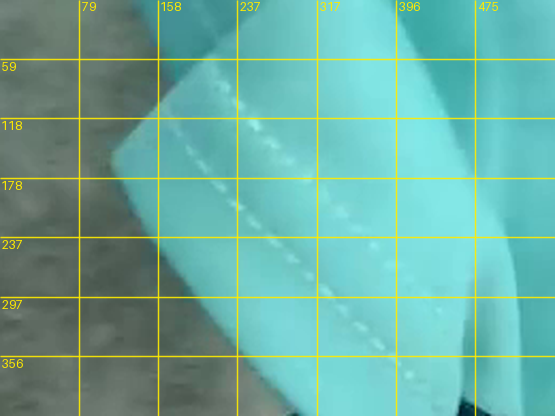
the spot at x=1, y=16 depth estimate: 14.0 centimeters
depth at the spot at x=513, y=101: 13.9 centimeters
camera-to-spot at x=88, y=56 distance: 14.3 centimeters
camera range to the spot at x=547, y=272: 14.2 centimeters
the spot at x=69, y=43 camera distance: 14.2 centimeters
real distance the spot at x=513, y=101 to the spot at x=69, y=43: 6.3 centimeters
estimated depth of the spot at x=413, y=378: 12.0 centimeters
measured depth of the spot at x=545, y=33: 13.7 centimeters
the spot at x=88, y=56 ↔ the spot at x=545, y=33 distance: 6.5 centimeters
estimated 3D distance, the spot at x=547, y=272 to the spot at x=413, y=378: 3.5 centimeters
